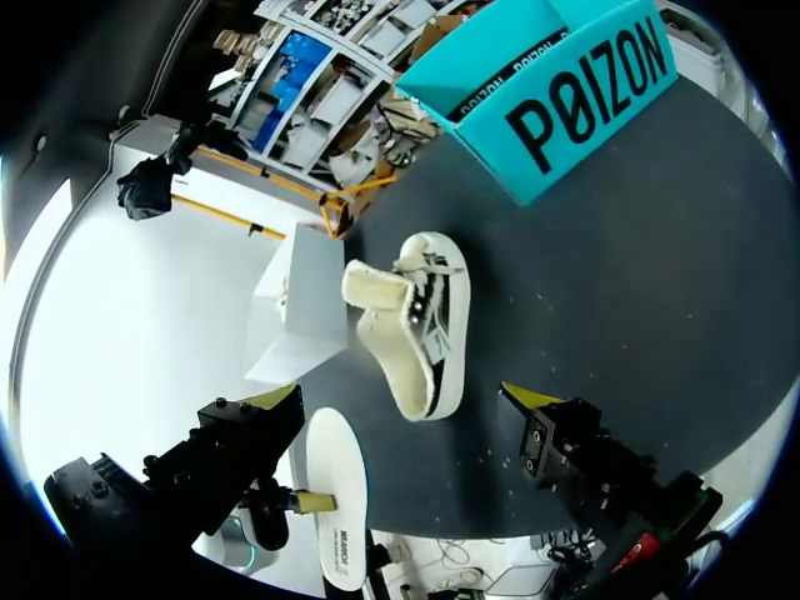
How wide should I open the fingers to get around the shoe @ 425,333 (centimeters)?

13.8

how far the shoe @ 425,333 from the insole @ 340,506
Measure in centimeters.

22.5

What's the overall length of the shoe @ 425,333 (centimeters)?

20.3

